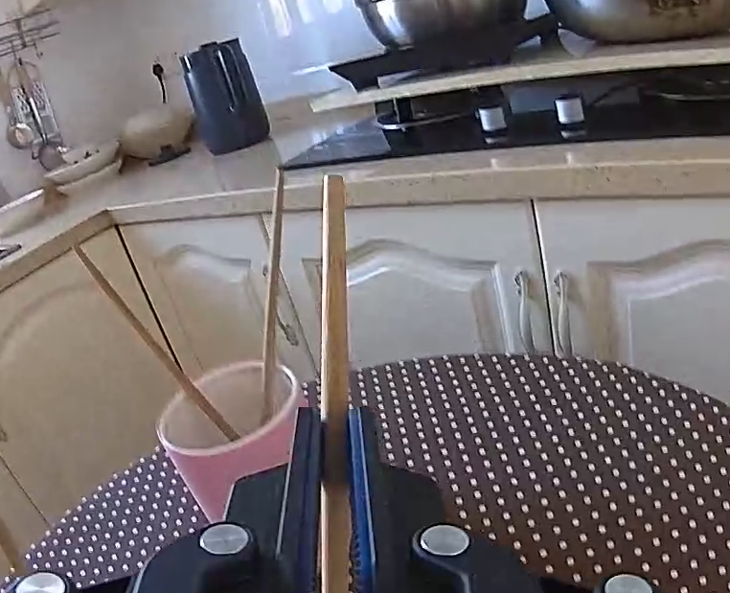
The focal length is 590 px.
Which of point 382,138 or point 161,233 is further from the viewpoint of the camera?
point 161,233

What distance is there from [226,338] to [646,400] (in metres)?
0.836

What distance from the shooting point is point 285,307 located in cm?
92.2

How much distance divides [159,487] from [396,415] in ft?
0.633

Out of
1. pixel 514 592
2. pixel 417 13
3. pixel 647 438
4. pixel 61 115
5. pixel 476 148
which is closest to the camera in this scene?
pixel 514 592

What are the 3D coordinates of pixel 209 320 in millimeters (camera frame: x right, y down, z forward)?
(-287, 45, 1071)

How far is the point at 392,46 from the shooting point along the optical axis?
83.3 cm

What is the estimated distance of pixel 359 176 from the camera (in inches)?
28.30

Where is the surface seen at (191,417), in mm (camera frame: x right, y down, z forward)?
(-99, 70, 326)

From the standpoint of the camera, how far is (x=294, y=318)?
0.926 metres

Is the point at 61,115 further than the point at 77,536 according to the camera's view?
Yes

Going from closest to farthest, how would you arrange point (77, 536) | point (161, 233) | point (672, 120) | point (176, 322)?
point (77, 536), point (672, 120), point (161, 233), point (176, 322)

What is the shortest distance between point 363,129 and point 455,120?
17.5 cm

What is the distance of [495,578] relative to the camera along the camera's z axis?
6.7 centimetres

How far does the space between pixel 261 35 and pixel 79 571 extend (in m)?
1.355

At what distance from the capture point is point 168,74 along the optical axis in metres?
1.626

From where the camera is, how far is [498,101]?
695 millimetres

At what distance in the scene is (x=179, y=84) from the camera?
5.337ft

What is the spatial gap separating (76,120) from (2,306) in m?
0.851

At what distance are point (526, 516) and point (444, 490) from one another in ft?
0.193

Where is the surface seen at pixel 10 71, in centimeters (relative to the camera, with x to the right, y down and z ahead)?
(-97.6, -61.9, 133.5)

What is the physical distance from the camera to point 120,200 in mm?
1089

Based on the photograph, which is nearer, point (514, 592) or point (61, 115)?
point (514, 592)
